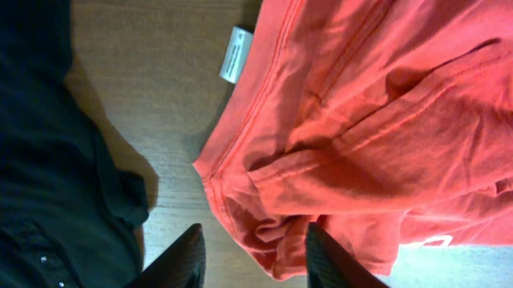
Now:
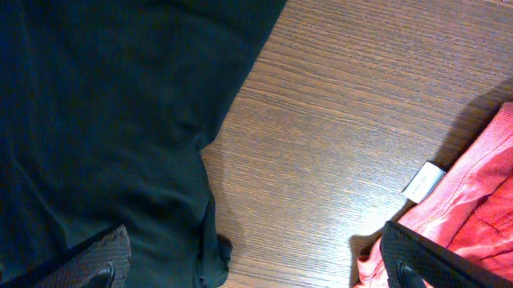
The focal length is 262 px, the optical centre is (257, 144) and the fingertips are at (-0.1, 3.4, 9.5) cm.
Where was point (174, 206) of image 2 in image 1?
[57, 148]
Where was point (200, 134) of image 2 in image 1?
[38, 61]
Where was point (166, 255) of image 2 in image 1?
[67, 200]
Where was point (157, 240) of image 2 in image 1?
[55, 188]
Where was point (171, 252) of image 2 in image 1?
[72, 197]
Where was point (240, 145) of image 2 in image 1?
[105, 65]
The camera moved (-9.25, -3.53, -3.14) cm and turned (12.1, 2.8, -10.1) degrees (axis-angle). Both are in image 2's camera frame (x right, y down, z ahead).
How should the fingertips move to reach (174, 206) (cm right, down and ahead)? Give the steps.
Same point in image 1: (57, 148)
Lens distortion: small
Without the rotation = (57, 148) rotated by (-12.1, -2.8, 10.1) degrees = (31, 167)
Parallax in x = 31 − 174 = -143 px
Pixels from centre = 31 − 257 = -226 px
Depth = (focal length × move right − pixels from centre × move ahead) ÷ parallax = (262 × (-9.25) − (-226) × (-3.14)) ÷ (-143) = (-2423.5 − 709.64) ÷ (-143) = -3133.14 ÷ (-143) = 21.9 cm
Right of the camera = (x − centre x) × depth ÷ focal length = (174 − 257) × 21.9 ÷ 262 = -6.9 cm
Down from the camera = (y − centre y) × depth ÷ focal length = (206 − 144) × 21.9 ÷ 262 = 5.2 cm
Offset = (right, down, depth) − fingertips = (-6.9, 5.2, 21.9) − (-0.1, 3.4, 9.5) = (-6.8, 1.8, 12.4) cm
Is that point where the fingertips would close? no
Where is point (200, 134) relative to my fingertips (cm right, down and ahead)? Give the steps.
Same point in image 1: (38, 61)
Lens distortion: small
Without the rotation = (38, 61) rotated by (-12.1, -2.8, 10.1) degrees = (42, 80)
Parallax in x = 42 − 200 = -158 px
Pixels from centre = 42 − 257 = -215 px
Depth = (focal length × move right − pixels from centre × move ahead) ÷ parallax = (262 × (-9.25) − (-215) × (-3.14)) ÷ (-158) = (-2423.5 − 675.1) ÷ (-158) = -3098.6 ÷ (-158) = 19.6 cm
Right of the camera = (x − centre x) × depth ÷ focal length = (200 − 257) × 19.6 ÷ 262 = -4.3 cm
Down from the camera = (y − centre y) × depth ÷ focal length = (134 − 144) × 19.6 ÷ 262 = -0.7 cm
Offset = (right, down, depth) − fingertips = (-4.3, -0.7, 19.6) − (-0.1, 3.4, 9.5) = (-4.2, -4.1, 10.1) cm
Is that point where the fingertips would close? no
